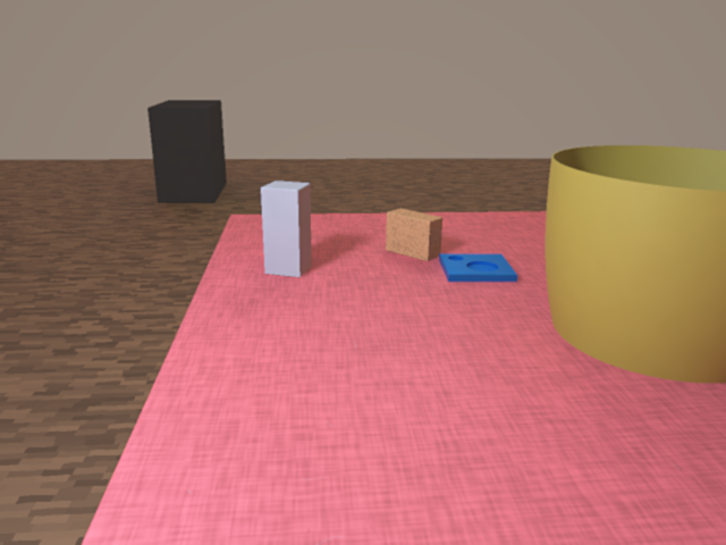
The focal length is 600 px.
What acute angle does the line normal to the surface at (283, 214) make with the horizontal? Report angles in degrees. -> 0
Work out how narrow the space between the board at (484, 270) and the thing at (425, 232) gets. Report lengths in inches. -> 0.3
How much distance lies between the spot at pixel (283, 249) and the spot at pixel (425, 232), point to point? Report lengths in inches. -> 6.3
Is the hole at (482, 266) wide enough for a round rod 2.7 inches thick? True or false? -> False
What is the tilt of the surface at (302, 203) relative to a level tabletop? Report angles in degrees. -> 90
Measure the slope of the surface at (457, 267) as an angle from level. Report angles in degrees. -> 1
